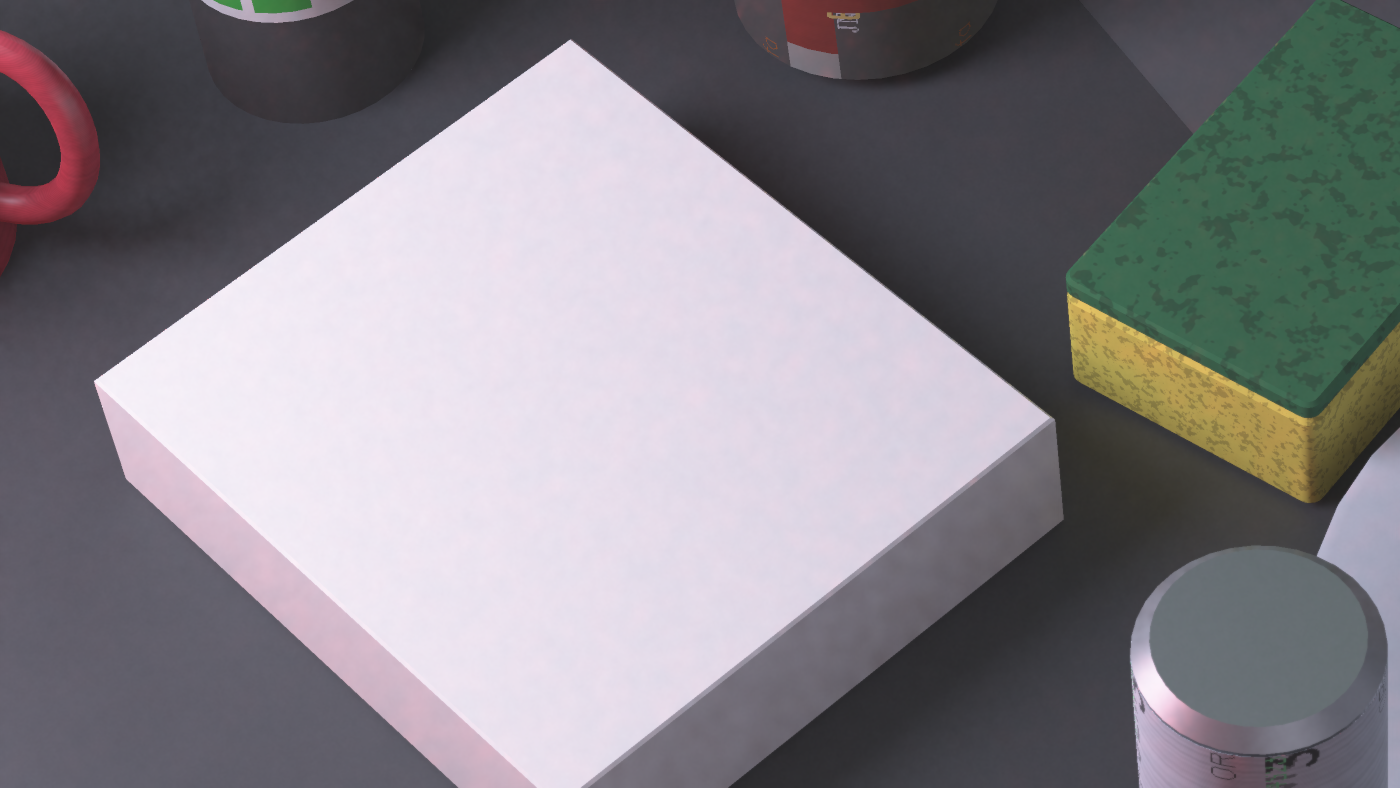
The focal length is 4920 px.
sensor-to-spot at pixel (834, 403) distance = 46.6 in.
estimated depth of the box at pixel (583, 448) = 46.6 in.
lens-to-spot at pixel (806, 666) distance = 45.7 in.
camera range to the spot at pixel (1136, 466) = 47.8 in.
